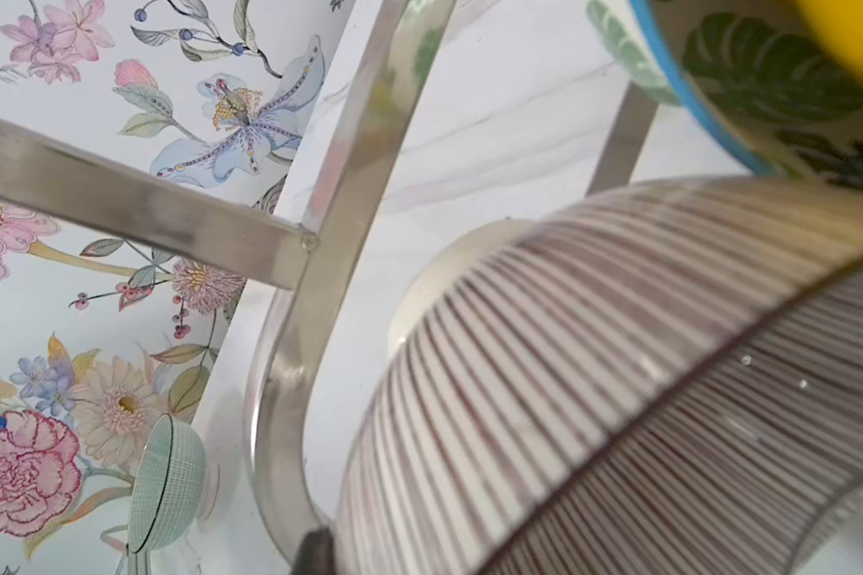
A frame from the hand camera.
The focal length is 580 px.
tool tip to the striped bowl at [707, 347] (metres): 0.07
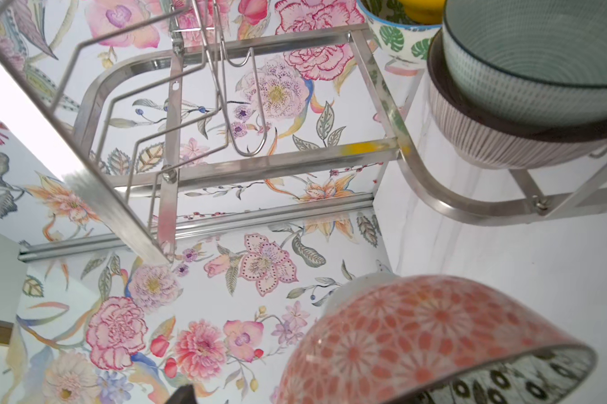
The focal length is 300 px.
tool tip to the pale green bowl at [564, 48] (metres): 0.24
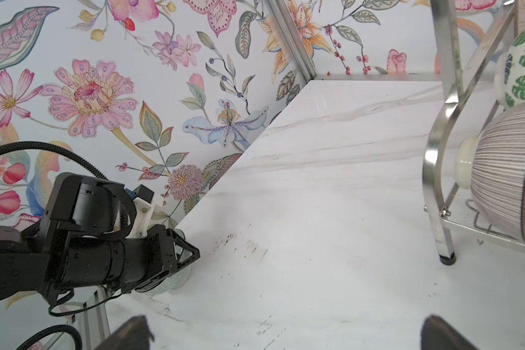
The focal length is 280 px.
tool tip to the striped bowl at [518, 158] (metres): 0.21
